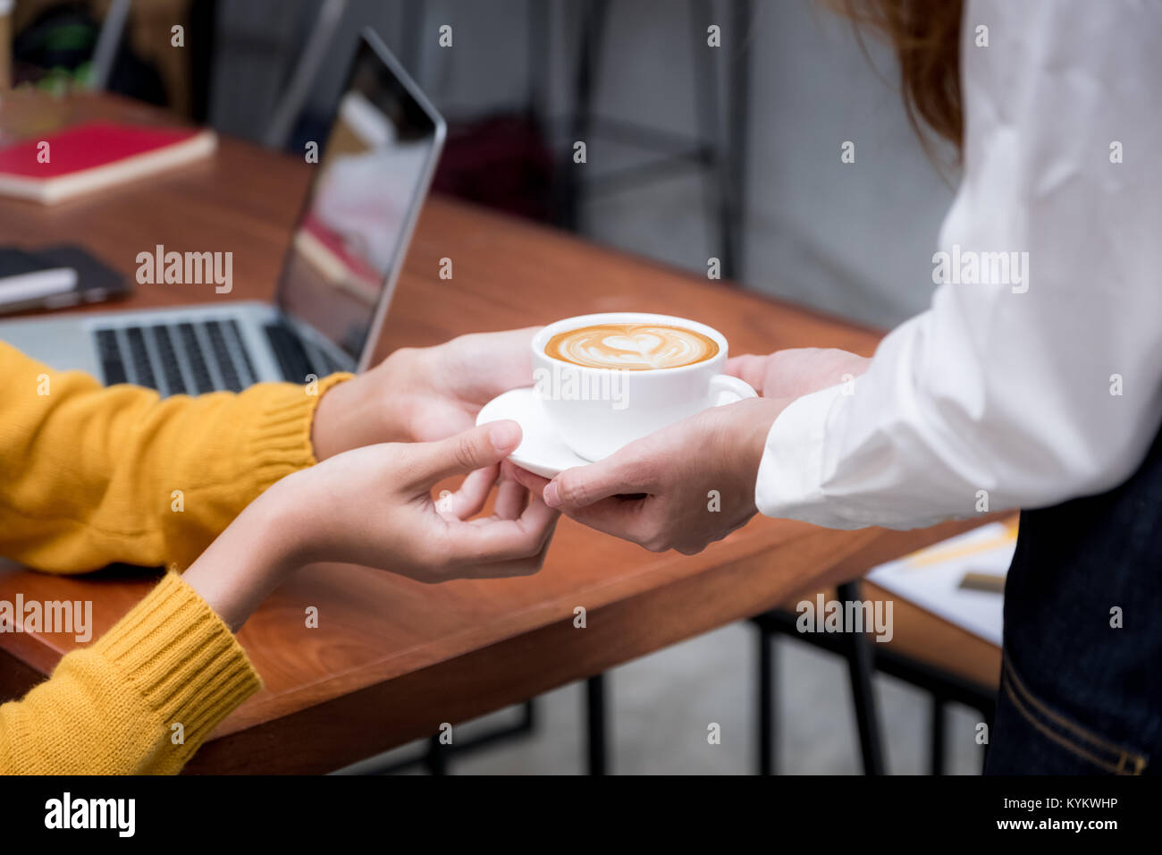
**Question:** Let's figure out how wide the knit cuff at (x=181, y=662) is.
(1) 14.7 centimetres (2) 7.5 centimetres (3) 3.8 centimetres
**Answer:** (2) 7.5 centimetres

**Question:** How much does the white coffee cup at (x=627, y=393) measure along its longest side?
(1) 11.3 centimetres (2) 5.8 centimetres
**Answer:** (1) 11.3 centimetres

**Question:** Which is at less depth: the white coffee cup at (x=627, y=393) or the laptop keyboard at (x=198, y=356)?
(1) the white coffee cup (2) the laptop keyboard
**Answer:** (1) the white coffee cup

